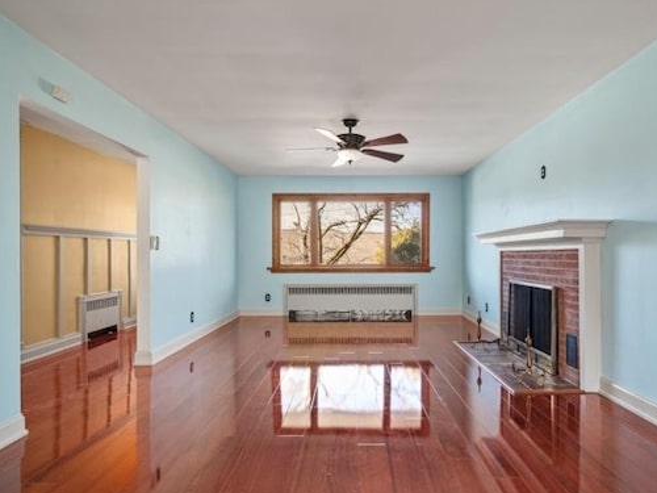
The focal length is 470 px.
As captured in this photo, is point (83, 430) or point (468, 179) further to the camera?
point (468, 179)

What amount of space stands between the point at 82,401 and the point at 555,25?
4.17 m

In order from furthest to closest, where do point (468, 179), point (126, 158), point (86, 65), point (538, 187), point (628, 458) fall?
point (468, 179)
point (126, 158)
point (538, 187)
point (86, 65)
point (628, 458)

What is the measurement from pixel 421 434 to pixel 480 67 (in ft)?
8.47

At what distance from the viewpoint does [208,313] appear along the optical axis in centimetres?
669

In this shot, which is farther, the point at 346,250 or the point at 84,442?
the point at 346,250

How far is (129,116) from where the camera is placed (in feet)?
14.5

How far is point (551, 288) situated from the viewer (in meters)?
4.16

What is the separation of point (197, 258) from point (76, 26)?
3.66m

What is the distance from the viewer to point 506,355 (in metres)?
4.75

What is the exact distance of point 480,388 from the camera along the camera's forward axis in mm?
3770

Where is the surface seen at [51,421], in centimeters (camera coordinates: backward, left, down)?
(-325, 184, 117)

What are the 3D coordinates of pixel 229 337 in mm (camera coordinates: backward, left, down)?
(-6377, 1313, 1211)

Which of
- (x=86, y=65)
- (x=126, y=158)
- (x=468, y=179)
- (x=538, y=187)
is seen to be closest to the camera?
(x=86, y=65)

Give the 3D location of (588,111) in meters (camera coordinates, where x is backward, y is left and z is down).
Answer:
(-3.84, -2.17, -1.13)

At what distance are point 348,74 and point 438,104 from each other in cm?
109

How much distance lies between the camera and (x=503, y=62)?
3.32 meters

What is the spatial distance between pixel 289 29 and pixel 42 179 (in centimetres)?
385

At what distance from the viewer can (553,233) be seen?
3628 mm

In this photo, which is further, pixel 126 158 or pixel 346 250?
pixel 346 250

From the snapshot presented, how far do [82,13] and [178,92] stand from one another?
4.27 ft

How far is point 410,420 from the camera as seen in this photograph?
10.1 feet

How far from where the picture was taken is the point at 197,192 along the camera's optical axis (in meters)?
6.33
